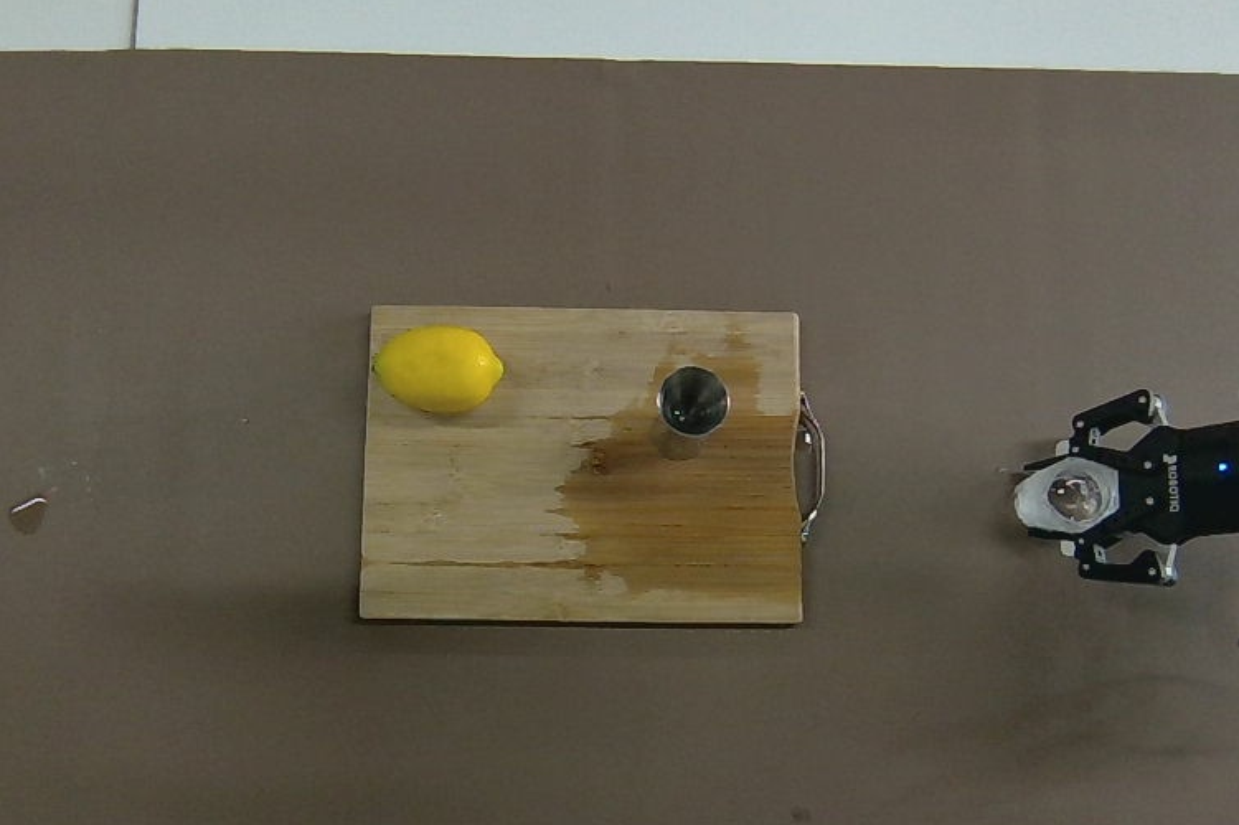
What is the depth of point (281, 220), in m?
0.91
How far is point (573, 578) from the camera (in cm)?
85.5
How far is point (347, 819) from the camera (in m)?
0.85
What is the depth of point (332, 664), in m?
0.86
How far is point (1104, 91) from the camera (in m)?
0.93
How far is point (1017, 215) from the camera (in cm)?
92.3
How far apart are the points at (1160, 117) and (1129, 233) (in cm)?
10.1
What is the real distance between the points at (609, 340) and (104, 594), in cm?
43.1
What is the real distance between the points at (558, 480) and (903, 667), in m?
0.30
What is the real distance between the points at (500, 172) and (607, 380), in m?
0.20
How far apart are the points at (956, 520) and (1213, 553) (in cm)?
20.3
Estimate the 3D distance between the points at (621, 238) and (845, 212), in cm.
18.4
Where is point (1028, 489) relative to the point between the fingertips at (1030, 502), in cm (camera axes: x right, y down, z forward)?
-0.3, -1.0, -0.4
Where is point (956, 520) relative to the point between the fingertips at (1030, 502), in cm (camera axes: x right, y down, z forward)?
-5.3, 1.4, 1.2
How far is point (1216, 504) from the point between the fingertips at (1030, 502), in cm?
15.0
